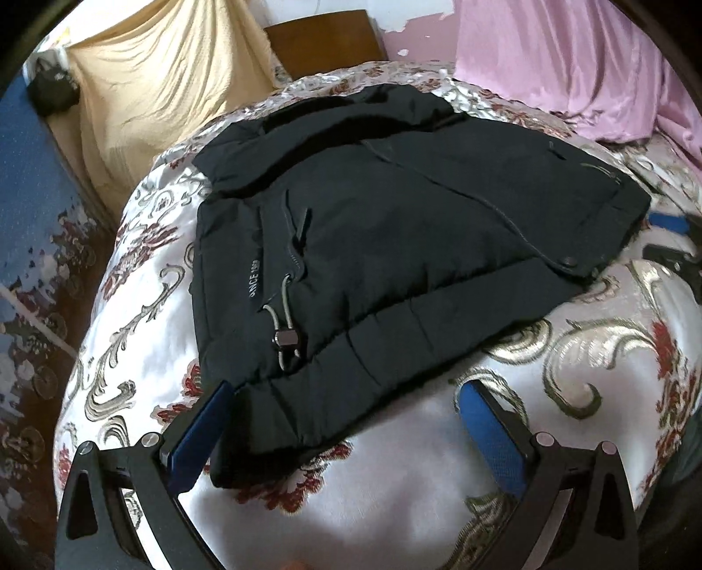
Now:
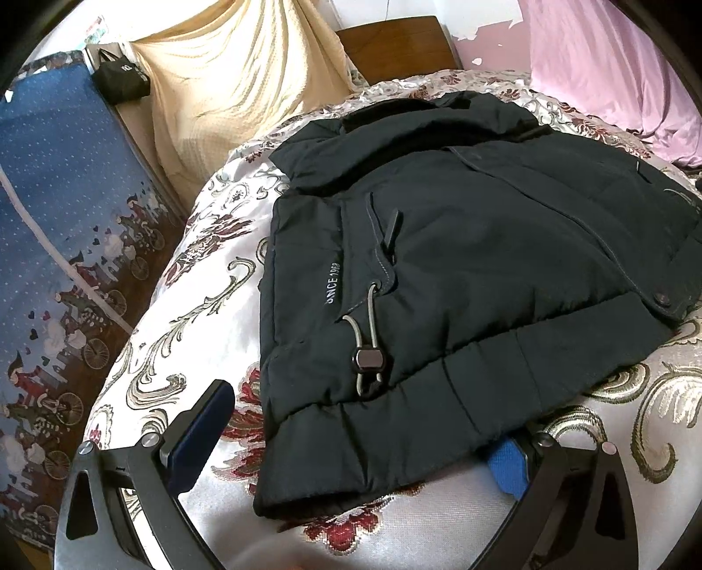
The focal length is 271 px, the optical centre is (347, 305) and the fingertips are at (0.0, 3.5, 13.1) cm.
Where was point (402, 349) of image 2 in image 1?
[313, 327]
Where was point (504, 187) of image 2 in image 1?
[411, 175]
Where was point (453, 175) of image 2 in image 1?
[364, 167]
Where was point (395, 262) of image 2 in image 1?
[306, 253]
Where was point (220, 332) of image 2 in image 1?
[160, 336]
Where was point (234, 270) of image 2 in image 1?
[166, 277]
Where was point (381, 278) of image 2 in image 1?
[293, 269]
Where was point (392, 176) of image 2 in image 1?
[307, 173]
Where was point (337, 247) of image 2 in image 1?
[257, 245]
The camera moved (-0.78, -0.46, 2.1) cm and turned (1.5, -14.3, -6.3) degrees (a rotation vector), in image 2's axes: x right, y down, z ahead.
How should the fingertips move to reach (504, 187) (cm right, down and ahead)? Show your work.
In image 1: (411, 175)
Lens distortion: too large to triangulate
Depth ≈ 19.4 cm
Right of the camera ≈ 14.0 cm
Down from the camera ≈ -10.5 cm
Offset = (right, down, depth) − fingertips = (14.0, -10.5, 19.4) − (0.0, 3.5, 13.1) = (14.0, -14.0, 6.3) cm
Would the fingertips close on that exact spot? no
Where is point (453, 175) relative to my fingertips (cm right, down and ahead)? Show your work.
In image 1: (364, 167)
Lens distortion: too large to triangulate
Depth ≈ 23.6 cm
Right of the camera ≈ 10.7 cm
Down from the camera ≈ -13.3 cm
Offset = (right, down, depth) − fingertips = (10.7, -13.3, 23.6) − (0.0, 3.5, 13.1) = (10.7, -16.8, 10.5) cm
Would the fingertips close on that exact spot? no
